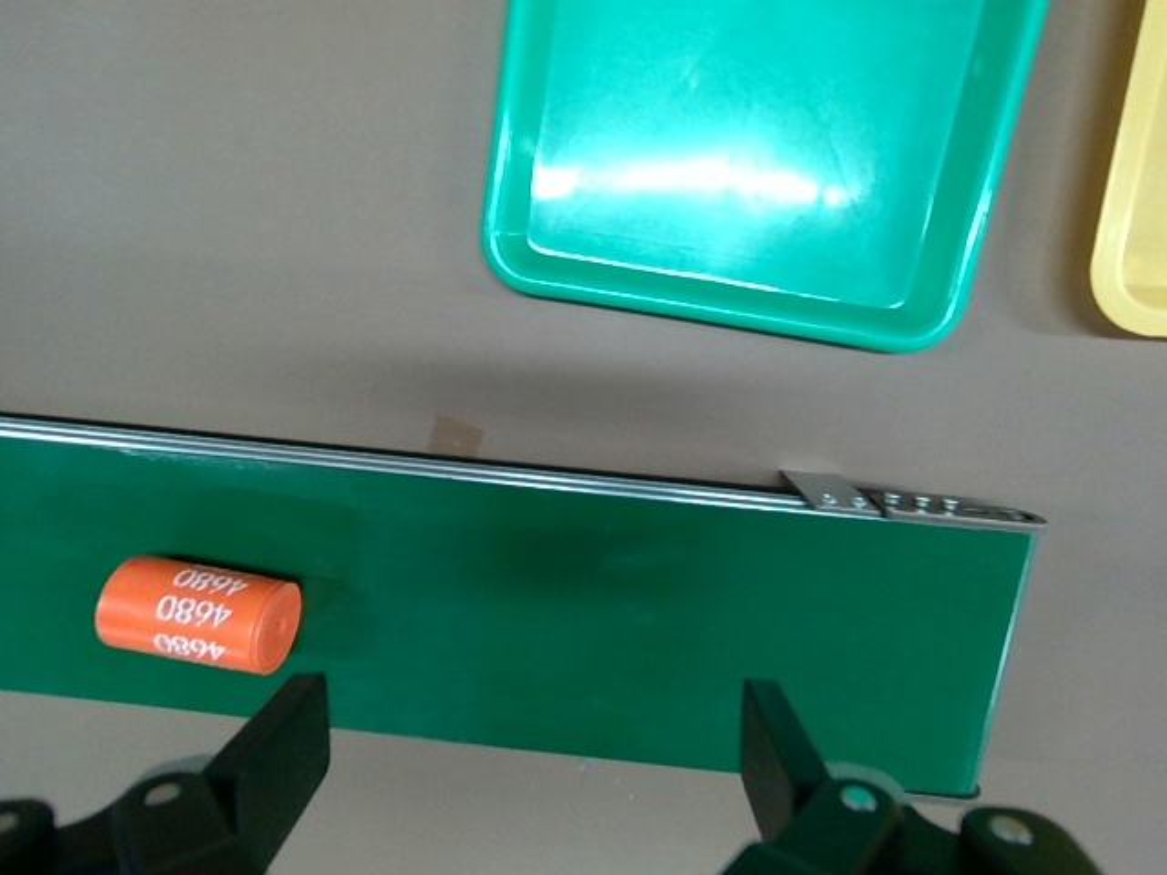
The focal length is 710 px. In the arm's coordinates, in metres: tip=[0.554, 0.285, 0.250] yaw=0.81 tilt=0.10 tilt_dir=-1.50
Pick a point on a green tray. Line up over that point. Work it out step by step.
Green tray: pixel (763, 164)
Where the gripper would land: (588, 490)
Offset right in the image ≈ 0.090 m
Offset up in the image ≈ 0.160 m
Image right, in the arm's axes = (cos(yaw), sin(yaw)) = (cos(0.81), sin(0.81)) = (0.689, 0.724)
Image up, in the arm's axes = (-sin(yaw), cos(yaw)) = (-0.724, 0.689)
Move = offset right * image right + offset up * image up = 0.090 * (0.689, 0.724) + 0.160 * (-0.724, 0.689) = (-0.054, 0.175) m
New position = tip + move = (0.554, 0.285) + (-0.054, 0.175) = (0.500, 0.460) m
Length of the move = sqrt((-0.054)^2 + 0.175^2) = 0.183 m
Lined up before the move (within 0.02 m)? 0.183 >= 0.02, so no
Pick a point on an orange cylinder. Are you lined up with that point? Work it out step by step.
Orange cylinder: pixel (188, 611)
Where the gripper would land: (588, 490)
Offset right in the image ≈ -0.192 m
Offset up in the image ≈ -0.053 m
Image right, in the arm's axes = (cos(yaw), sin(yaw)) = (cos(0.81), sin(0.81)) = (0.689, 0.724)
Image up, in the arm's axes = (-sin(yaw), cos(yaw)) = (-0.724, 0.689)
Move = offset right * image right + offset up * image up = -0.192 * (0.689, 0.724) + (-0.053) * (-0.724, 0.689) = (-0.094, -0.176) m
New position = tip + move = (0.554, 0.285) + (-0.094, -0.176) = (0.460, 0.109) m
Length of the move = sqrt((-0.094)^2 + (-0.176)^2) = 0.200 m
Lined up (within 0.02 m)? 0.200 >= 0.02, so no
